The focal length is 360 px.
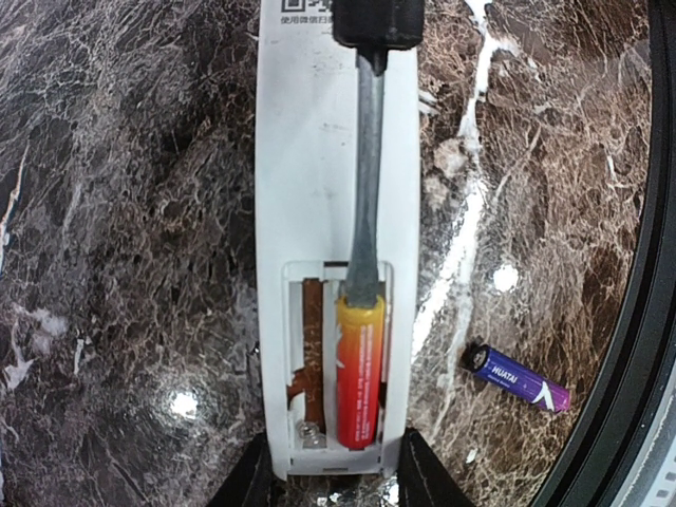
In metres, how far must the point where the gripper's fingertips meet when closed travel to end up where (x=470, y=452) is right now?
0.051

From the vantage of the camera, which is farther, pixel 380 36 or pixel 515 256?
pixel 515 256

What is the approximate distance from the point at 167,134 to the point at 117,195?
2.6 centimetres

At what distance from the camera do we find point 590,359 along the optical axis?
11.3 cm

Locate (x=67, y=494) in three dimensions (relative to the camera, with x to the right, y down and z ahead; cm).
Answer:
(-10.1, 9.3, 9.3)

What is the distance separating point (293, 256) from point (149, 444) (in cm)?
8.2

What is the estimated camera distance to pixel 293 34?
7.6 cm

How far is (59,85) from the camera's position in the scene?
0.347ft

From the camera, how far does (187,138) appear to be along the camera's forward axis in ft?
0.355

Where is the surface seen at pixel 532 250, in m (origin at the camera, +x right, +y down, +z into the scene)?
(0.072, -0.001, 0.114)

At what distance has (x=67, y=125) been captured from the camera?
0.105 m

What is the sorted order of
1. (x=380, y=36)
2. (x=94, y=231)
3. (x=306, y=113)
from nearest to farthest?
1. (x=380, y=36)
2. (x=306, y=113)
3. (x=94, y=231)

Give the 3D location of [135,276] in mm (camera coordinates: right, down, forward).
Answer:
(-61, 7, 103)

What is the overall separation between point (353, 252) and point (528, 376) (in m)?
0.076

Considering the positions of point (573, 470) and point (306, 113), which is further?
point (573, 470)

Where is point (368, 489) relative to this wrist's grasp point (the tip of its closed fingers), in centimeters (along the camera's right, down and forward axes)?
(1.1, 2.4, 1.1)

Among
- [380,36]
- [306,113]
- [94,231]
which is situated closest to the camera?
[380,36]

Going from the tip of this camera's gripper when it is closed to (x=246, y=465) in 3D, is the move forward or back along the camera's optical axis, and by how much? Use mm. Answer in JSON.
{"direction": "back", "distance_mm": 19}

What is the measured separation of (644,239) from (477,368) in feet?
0.350

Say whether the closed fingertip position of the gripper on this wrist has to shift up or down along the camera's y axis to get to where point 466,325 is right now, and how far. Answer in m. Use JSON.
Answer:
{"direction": "up", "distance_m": 0.031}

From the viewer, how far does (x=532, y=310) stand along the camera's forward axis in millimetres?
113

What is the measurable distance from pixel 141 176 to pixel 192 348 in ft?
0.189

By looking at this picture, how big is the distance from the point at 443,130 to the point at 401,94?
0.043m

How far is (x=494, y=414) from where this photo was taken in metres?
0.109

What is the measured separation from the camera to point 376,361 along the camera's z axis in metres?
0.084

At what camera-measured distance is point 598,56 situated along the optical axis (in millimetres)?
127
